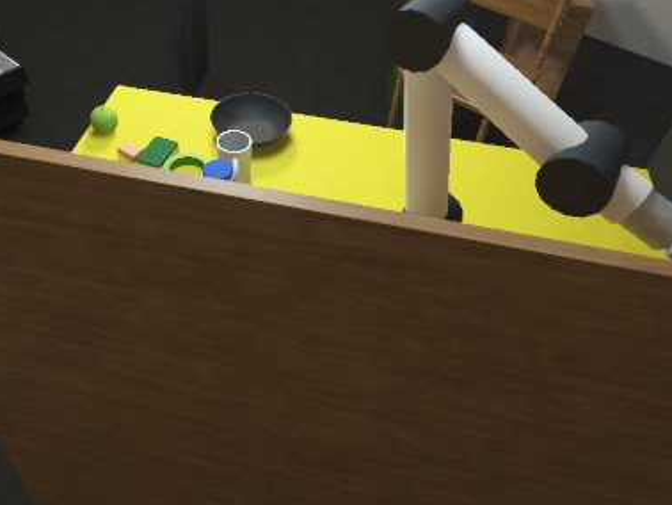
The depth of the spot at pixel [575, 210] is 2.7 feet.
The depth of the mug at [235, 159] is 3.9 feet.
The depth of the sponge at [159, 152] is 4.1 feet.
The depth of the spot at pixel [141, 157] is 4.1 feet.
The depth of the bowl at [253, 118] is 4.6 feet.
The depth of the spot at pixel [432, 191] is 3.2 feet.
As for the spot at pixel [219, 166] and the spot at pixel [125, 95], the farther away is the spot at pixel [125, 95].
